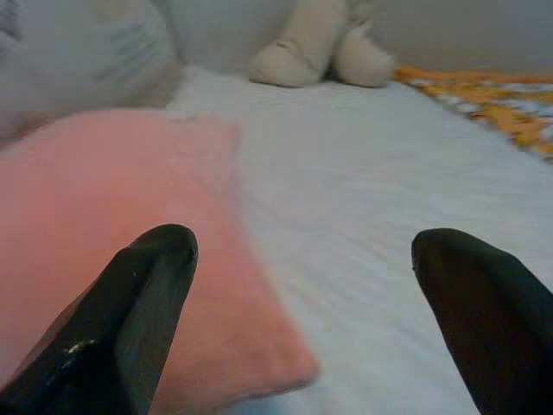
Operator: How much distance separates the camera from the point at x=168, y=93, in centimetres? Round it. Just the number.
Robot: 87
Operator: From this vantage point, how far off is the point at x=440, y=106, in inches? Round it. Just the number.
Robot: 40
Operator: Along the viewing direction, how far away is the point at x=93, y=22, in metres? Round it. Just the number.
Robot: 0.55
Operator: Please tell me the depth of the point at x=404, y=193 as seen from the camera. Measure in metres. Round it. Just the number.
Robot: 0.55
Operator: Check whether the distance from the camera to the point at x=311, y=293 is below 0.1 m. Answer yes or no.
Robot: No.
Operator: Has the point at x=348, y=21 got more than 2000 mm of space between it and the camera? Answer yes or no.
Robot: No.
